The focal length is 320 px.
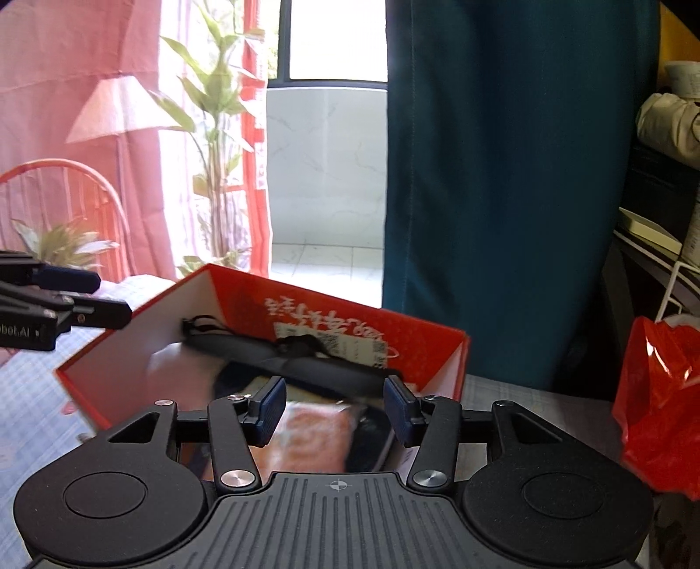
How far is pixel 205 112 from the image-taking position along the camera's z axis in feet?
2.174

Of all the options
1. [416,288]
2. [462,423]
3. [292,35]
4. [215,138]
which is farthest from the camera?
[292,35]

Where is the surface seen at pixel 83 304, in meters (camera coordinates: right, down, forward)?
(-0.145, -0.001, 0.149)

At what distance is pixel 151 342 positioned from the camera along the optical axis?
30.7cm

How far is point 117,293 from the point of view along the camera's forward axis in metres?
0.550

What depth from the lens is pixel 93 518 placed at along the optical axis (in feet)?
0.119

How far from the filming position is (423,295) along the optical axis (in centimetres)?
42.3

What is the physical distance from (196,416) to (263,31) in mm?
1047

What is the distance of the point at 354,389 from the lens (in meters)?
0.269

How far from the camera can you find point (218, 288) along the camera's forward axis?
38.7 centimetres

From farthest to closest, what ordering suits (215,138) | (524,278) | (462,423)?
(215,138), (524,278), (462,423)

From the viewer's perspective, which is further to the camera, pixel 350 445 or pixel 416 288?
pixel 416 288

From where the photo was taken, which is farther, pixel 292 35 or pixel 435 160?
pixel 292 35

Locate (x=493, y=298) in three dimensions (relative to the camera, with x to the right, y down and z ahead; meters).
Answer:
(0.199, -0.010, 0.375)

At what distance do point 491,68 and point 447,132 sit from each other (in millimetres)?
93

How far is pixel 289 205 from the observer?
2.003m

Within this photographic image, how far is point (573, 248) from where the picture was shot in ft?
0.918

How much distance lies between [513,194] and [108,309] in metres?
0.379

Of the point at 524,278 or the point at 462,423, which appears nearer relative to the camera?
the point at 462,423

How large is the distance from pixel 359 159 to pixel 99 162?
1569 millimetres

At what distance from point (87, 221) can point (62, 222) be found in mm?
58

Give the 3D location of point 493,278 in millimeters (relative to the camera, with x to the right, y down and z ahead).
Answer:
(193, -35, 363)

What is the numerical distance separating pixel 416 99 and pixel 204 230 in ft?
2.201
